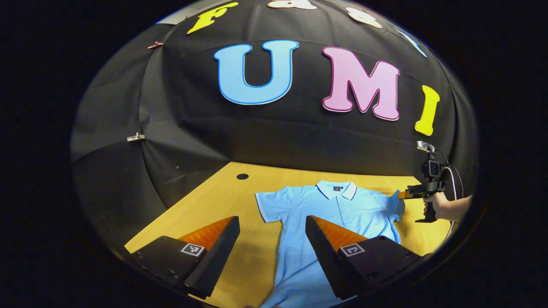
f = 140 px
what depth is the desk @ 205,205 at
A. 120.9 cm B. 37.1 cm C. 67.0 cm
B
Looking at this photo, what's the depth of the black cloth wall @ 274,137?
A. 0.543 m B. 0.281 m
A
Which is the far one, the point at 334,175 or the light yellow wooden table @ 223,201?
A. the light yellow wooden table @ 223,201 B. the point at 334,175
B
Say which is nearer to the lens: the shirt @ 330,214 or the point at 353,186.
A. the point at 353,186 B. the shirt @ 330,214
B
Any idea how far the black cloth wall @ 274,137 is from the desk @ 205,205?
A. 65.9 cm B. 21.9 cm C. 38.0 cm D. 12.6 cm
C
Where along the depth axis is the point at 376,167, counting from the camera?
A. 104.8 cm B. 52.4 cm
B
